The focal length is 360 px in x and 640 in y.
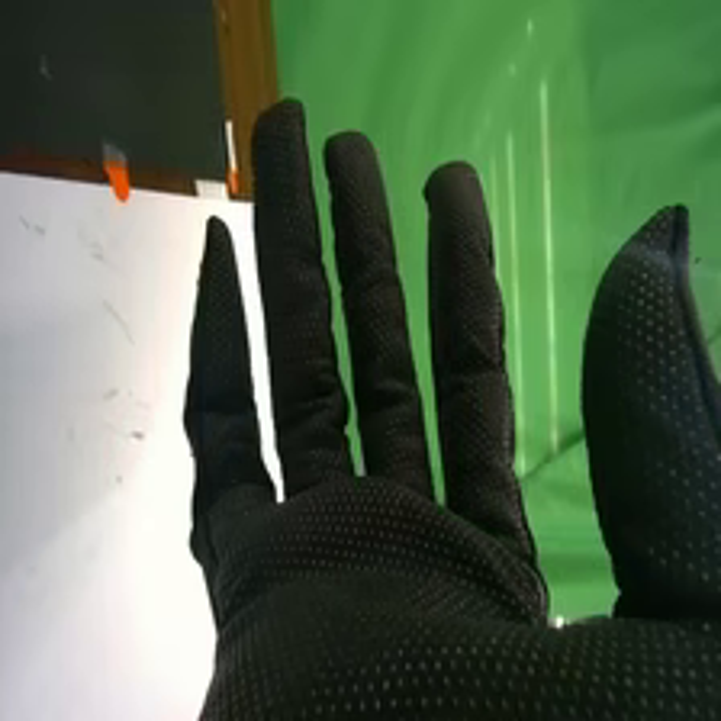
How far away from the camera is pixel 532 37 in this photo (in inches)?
43.79

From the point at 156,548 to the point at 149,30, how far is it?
0.196 m

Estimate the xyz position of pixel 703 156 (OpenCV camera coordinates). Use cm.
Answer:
(100.8, -33.8, 107.3)

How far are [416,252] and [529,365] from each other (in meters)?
0.439

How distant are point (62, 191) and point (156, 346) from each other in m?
0.069

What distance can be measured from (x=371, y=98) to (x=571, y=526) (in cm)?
105.1

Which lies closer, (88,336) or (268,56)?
(88,336)

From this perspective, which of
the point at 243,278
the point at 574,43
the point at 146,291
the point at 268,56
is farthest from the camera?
the point at 574,43

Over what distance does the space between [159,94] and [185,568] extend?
185mm

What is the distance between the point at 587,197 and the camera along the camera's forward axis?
1153 mm

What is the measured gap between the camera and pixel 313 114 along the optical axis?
1.251m

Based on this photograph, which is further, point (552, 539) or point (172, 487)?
point (552, 539)

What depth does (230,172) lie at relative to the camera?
0.333 meters

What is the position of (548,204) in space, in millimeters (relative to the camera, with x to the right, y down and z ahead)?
(601, -281, 1176)

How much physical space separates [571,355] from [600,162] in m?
0.352

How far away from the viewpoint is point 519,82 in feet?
3.731

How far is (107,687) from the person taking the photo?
0.187 meters

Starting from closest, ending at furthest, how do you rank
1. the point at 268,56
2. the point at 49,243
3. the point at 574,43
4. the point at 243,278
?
the point at 49,243
the point at 243,278
the point at 268,56
the point at 574,43

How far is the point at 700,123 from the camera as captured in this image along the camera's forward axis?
3.495 ft

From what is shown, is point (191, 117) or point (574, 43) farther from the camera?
point (574, 43)

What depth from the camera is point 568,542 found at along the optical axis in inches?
48.10

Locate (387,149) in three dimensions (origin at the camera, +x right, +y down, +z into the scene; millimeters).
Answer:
(81, -397, 1231)

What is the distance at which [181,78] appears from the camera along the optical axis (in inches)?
10.97
